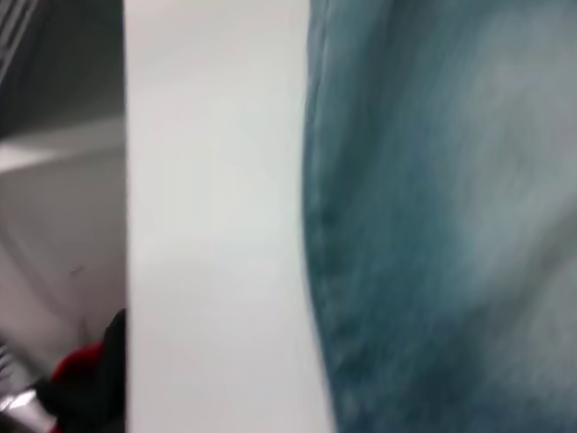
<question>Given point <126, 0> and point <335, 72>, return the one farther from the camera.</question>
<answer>Point <126, 0>.</answer>
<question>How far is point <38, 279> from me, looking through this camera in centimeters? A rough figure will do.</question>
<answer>85 cm.</answer>
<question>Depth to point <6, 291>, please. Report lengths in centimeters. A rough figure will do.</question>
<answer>86 cm.</answer>
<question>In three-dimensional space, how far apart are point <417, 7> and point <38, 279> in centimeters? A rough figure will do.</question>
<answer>64 cm.</answer>
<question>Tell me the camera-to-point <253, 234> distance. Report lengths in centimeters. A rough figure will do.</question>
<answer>30 cm.</answer>
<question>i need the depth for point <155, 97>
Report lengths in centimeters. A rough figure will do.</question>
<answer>37 cm.</answer>
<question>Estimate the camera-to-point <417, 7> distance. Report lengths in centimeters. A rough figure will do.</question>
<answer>35 cm.</answer>
